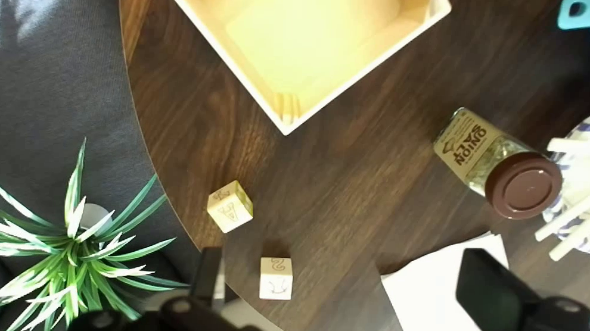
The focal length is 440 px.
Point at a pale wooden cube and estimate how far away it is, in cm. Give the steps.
Location: (276, 278)
Edges: (275, 300), (277, 257)
Apparent size = √((277 - 275)² + (300 - 257)²) = 43 px
True size ≈ 4.2 cm
Distance from the camera = focal length × true size / apparent size = 440 × 4.2 / 43 = 43.0 cm
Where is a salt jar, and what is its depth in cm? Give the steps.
Location: (492, 161)
Edges: (479, 193), (516, 139)
Apparent size = √((516 - 479)² + (193 - 139)²) = 65 px
True size ≈ 4.3 cm
Distance from the camera = focal length × true size / apparent size = 440 × 4.3 / 65 = 29.1 cm
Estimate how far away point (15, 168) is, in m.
1.07
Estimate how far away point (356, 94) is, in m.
0.36
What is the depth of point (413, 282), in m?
0.45
